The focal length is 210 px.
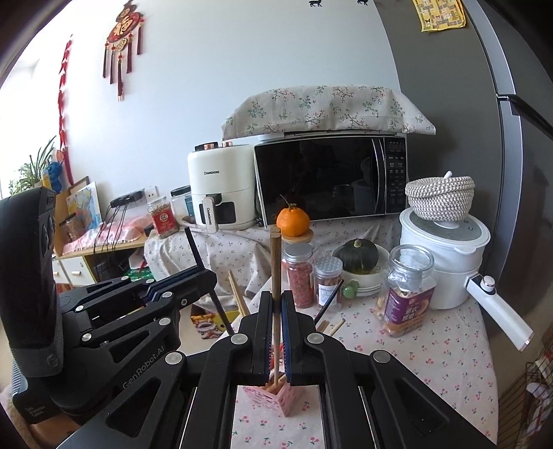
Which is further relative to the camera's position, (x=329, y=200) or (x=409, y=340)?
(x=329, y=200)

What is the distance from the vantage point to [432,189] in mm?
329

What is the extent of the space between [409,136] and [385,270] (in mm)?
711

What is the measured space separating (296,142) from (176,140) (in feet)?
2.117

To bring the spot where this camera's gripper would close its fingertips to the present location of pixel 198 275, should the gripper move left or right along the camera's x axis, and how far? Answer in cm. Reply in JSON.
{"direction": "left", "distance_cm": 6.1}

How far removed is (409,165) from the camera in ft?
2.504

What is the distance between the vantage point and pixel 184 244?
0.709 m

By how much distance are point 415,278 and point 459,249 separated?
110mm

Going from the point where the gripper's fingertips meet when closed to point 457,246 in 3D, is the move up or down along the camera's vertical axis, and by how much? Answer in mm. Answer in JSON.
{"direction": "up", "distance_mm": 30}

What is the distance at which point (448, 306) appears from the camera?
0.349 meters

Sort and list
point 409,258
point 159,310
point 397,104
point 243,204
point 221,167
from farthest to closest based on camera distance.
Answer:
point 243,204 → point 221,167 → point 397,104 → point 409,258 → point 159,310

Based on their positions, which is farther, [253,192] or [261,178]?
[253,192]

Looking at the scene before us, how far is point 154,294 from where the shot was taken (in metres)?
0.128

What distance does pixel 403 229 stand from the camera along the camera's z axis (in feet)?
1.358

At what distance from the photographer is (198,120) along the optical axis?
79.7cm

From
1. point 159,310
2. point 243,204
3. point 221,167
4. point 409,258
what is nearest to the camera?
point 159,310

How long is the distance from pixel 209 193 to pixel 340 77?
2.382 feet

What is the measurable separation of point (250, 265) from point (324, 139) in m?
0.451

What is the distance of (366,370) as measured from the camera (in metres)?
0.064

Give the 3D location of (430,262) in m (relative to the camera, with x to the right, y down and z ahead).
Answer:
(0.263, 0.033, 0.298)

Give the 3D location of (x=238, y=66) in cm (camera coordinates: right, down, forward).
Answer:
(-17.1, -76.7, 67.9)

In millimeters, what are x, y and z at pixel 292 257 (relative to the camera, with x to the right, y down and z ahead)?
(29, 28, 420)

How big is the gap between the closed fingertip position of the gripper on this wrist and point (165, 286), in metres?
0.082

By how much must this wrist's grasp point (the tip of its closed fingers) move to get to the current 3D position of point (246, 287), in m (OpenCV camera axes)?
(-0.115, 0.123, 0.617)

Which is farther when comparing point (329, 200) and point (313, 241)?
point (313, 241)

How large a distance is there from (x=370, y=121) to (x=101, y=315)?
24.89 inches

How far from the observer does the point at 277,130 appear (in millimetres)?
483
